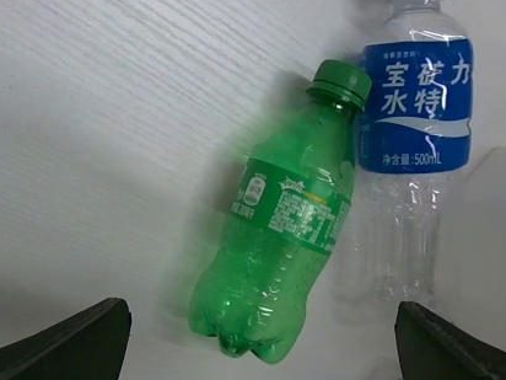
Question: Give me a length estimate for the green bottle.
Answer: 16.0 cm

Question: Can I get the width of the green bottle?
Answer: 5.6 cm

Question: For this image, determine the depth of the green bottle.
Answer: 23.2 cm

